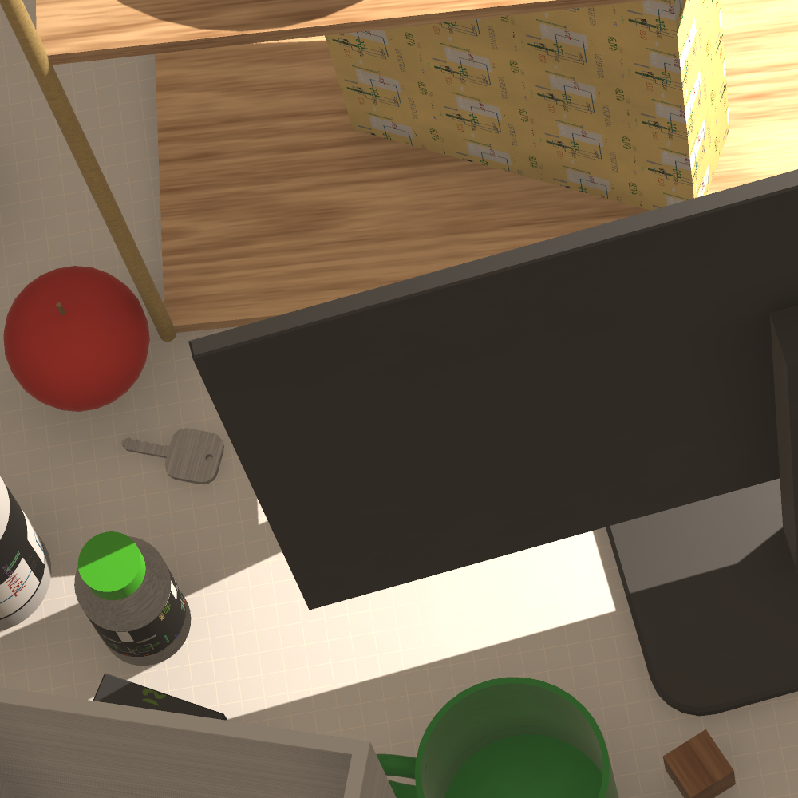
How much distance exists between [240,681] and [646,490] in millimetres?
239

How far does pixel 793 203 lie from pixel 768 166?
416mm

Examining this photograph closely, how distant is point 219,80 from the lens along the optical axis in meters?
1.857

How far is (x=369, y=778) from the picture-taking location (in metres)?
1.507

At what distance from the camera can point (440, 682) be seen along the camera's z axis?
1732 millimetres

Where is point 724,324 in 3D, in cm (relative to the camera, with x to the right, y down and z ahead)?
(13.6, -3.1, 148.3)

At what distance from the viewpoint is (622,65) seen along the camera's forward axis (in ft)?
5.419

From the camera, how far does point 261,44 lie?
186.1cm

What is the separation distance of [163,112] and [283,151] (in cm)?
6.8

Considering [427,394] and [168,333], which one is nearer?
[427,394]

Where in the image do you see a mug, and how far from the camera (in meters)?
(507, 747), 1.712 meters

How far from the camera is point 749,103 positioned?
1.815 meters

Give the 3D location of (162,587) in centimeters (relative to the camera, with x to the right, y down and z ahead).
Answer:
(-11.3, 9.0, 169.6)

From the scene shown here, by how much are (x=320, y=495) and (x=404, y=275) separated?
281 millimetres

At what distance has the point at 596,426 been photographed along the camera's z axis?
1552 mm

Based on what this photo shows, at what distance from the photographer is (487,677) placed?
1730 mm

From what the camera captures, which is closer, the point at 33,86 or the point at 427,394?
the point at 427,394

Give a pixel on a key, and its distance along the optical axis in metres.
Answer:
[185, 455], 1.788 metres

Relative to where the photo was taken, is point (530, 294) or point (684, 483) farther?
point (684, 483)
